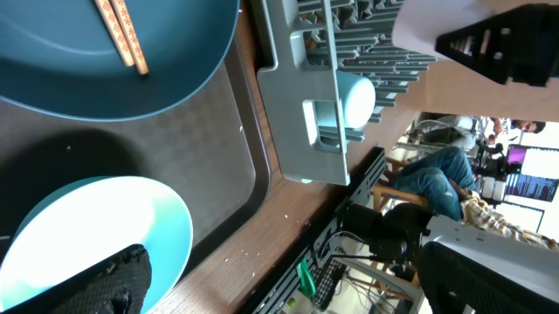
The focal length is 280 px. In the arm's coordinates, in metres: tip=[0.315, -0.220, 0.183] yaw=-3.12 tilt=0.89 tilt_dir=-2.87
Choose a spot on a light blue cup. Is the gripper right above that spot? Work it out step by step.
Light blue cup: at (63, 217)
Where the gripper would land: (89, 158)
Error right in the image ~ -0.024 m
Error up in the image ~ -0.039 m
Image right, in the arm's axes = (cos(yaw), sin(yaw)) = (cos(-3.12), sin(-3.12)) = (-1.000, -0.022)
Image up, in the arm's axes = (-sin(yaw), cos(yaw)) = (0.022, -1.000)
Move = error right * image right + error up * image up = -0.024 * (-1.000, -0.022) + (-0.039) * (0.022, -1.000) = (0.023, 0.040) m
Goal = tip + move = (0.315, -0.220) + (0.023, 0.040) = (0.338, -0.180) m
Length of the move = sqrt(0.023**2 + 0.040**2) = 0.046 m
Lined up (within 0.02 m)? 0.046 >= 0.02, so no
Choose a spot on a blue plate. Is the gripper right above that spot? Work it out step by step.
Blue plate: at (66, 78)
Where the gripper would land: (89, 158)
Error right in the image ~ -0.008 m
Error up in the image ~ 0.058 m
Image right, in the arm's axes = (cos(yaw), sin(yaw)) = (cos(-3.12), sin(-3.12)) = (-1.000, -0.022)
Image up, in the arm's axes = (-sin(yaw), cos(yaw)) = (0.022, -1.000)
Move = error right * image right + error up * image up = -0.008 * (-1.000, -0.022) + 0.058 * (0.022, -1.000) = (0.009, -0.058) m
Goal = tip + move = (0.315, -0.220) + (0.009, -0.058) = (0.324, -0.278) m
Length of the move = sqrt(0.009**2 + (-0.058)**2) = 0.059 m
Lined up (within 0.02 m)? 0.059 >= 0.02, so no
